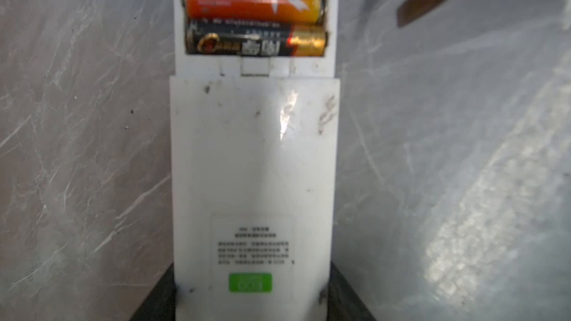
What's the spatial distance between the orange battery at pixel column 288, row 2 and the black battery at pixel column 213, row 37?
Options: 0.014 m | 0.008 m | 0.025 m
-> 0.025 m
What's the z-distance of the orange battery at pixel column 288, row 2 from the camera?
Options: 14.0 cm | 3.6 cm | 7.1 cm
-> 7.1 cm
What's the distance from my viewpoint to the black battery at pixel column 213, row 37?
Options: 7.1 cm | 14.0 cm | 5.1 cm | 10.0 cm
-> 7.1 cm
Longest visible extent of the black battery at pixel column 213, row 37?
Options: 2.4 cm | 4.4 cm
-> 4.4 cm
